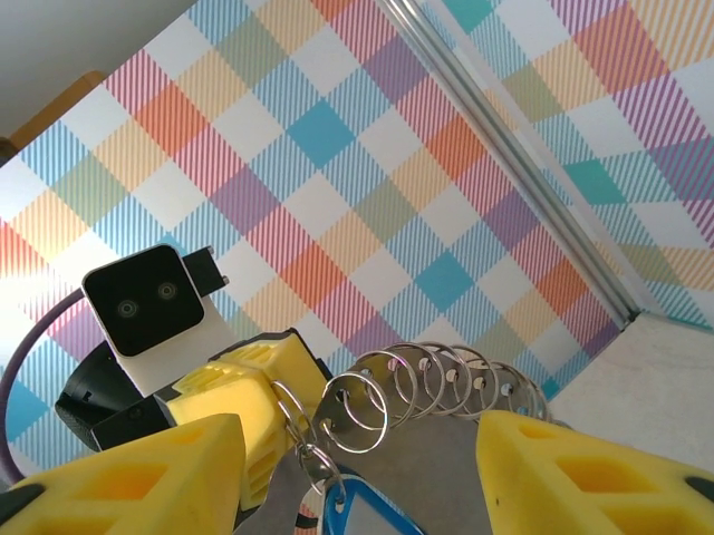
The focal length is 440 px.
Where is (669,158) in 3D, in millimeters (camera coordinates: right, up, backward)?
(397, 138, -542)

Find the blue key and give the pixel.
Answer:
(374,522)

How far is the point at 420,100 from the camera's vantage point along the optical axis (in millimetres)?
775

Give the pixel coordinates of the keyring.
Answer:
(446, 380)

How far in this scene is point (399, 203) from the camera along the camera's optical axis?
2.595ft

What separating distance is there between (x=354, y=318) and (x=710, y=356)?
0.563 metres

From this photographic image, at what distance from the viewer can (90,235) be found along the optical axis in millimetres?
714

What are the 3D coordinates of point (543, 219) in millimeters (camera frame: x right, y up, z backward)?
(368, 96, -837)

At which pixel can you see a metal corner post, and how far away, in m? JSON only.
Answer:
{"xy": [524, 167], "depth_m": 0.796}

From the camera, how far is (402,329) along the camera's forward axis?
0.817m

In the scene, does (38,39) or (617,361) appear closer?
(617,361)

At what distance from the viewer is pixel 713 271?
24.53 inches

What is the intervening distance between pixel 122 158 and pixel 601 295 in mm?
923

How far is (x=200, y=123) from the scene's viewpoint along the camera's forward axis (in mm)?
722

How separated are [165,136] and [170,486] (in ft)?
2.468

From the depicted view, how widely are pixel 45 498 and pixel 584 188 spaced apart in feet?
2.666

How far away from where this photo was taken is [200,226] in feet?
2.429

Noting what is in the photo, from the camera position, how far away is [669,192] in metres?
0.581

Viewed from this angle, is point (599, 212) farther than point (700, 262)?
Yes
